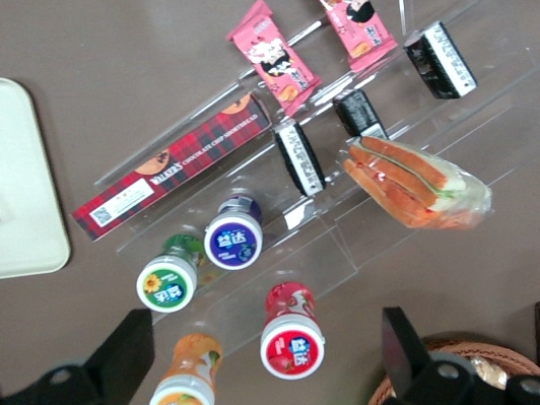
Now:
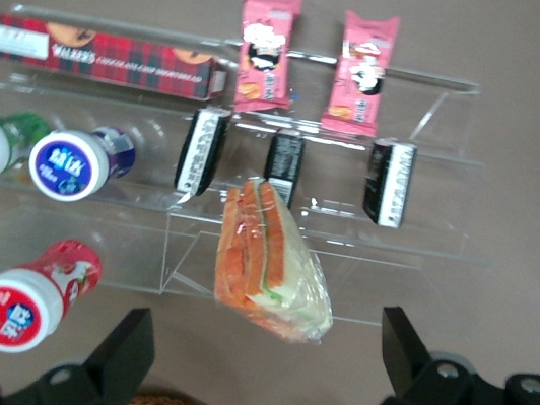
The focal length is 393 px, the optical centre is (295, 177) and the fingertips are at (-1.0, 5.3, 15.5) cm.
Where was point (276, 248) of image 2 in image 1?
[418, 164]
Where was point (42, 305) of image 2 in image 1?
[305, 328]
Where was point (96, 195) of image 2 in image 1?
[263, 246]
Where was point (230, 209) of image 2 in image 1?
[357, 175]
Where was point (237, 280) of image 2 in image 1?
[413, 205]
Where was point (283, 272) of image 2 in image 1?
[440, 172]
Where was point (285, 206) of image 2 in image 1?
[391, 140]
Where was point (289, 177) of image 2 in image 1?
[373, 120]
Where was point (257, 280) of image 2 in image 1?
[427, 192]
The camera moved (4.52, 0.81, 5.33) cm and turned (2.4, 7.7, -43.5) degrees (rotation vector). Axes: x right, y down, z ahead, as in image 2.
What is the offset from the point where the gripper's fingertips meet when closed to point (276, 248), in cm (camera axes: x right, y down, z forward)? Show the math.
In image 1: (418, 164)
Lens distortion: small
Corrected for the turn = (418, 164) rotated by (-2.4, -7.7, 43.5) degrees = (337, 246)
Shift in x = 337 − 276 = 61 px
Pixels from centre = 337 − 295 = 42 px
Depth = (focal length × move right − pixels from centre × move ahead) ÷ shift = (393 × 4.52 − 42 × 5.33) ÷ 61 = (1776.36 − 223.86) ÷ 61 = 1552.5 ÷ 61 = 25.5 cm
Right of the camera = (x − centre x) × depth ÷ focal length = (276 − 295) × 25.5 ÷ 393 = -1.2 cm
Down from the camera = (y − centre y) × depth ÷ focal length = (248 − 177) × 25.5 ÷ 393 = 4.6 cm
Offset = (right, down, depth) − fingertips = (-1.2, 4.6, 25.5) − (-1.0, 5.3, 15.5) = (-0.2, -0.7, 10.0) cm
Would the fingertips close on that exact spot? no
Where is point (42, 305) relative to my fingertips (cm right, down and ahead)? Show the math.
In image 1: (305, 328)
Lens distortion: small
Corrected for the turn = (305, 328) rotated by (-2.4, -7.7, 43.5) degrees = (139, 294)
Shift in x = 139 − 42 = 97 px
Pixels from centre = 139 − 295 = -156 px
Depth = (focal length × move right − pixels from centre × move ahead) ÷ shift = (393 × 4.52 − (-156) × 5.33) ÷ 97 = (1776.36 − (-831.48)) ÷ 97 = 2607.84 ÷ 97 = 26.9 cm
Right of the camera ≈ -17.6 cm
Down from the camera ≈ 8.9 cm
Offset = (right, down, depth) − fingertips = (-17.6, 8.9, 26.9) − (-1.0, 5.3, 15.5) = (-16.6, 3.6, 11.4) cm
Would the fingertips close on that exact spot? no
